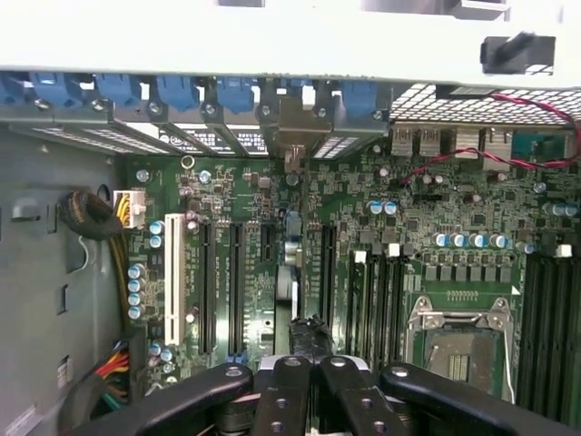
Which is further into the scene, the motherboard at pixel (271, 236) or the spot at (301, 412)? The motherboard at pixel (271, 236).
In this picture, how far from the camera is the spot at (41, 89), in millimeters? 116 mm.
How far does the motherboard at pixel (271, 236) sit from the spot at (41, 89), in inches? 6.0 in.
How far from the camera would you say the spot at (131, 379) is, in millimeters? 223 mm.
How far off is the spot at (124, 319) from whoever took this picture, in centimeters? 24.1 cm.
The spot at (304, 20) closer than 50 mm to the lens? No.
